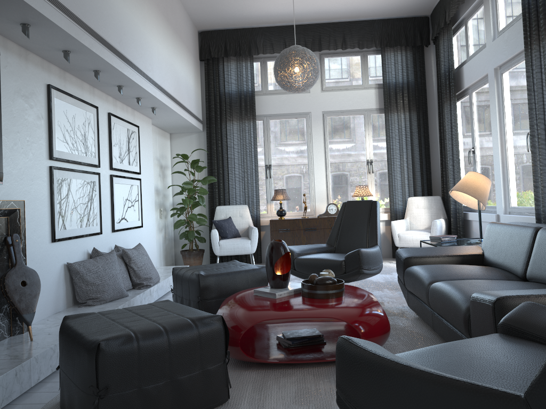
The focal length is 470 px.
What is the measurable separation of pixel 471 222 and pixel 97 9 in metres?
4.59

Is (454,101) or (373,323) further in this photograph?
(454,101)

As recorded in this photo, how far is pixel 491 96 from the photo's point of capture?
4.86 meters

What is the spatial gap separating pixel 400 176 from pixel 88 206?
165 inches

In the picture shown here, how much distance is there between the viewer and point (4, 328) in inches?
103

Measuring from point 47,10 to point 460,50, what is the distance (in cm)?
491

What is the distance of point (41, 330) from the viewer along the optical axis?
9.03ft

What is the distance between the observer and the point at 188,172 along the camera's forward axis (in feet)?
22.1

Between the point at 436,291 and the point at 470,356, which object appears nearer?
the point at 470,356

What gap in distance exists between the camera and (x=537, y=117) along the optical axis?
12.4ft

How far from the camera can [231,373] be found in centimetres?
233

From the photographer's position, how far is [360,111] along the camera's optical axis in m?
6.63

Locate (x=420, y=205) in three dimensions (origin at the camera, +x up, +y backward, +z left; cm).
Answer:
(-26, -623, -194)

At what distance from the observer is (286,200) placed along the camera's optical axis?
666cm

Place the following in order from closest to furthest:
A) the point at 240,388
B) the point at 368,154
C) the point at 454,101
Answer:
the point at 240,388
the point at 454,101
the point at 368,154

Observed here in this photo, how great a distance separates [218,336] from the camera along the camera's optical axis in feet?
6.44

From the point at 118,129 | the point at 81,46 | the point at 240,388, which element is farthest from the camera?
the point at 118,129

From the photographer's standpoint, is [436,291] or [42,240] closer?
[436,291]

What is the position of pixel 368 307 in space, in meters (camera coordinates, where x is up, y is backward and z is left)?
(-0.63, -2.44, -0.49)

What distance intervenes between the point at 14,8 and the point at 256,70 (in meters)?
4.52

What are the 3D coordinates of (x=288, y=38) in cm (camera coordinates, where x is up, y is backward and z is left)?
(204, -653, -22)

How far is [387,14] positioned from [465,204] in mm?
3336

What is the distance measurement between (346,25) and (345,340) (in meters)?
5.87
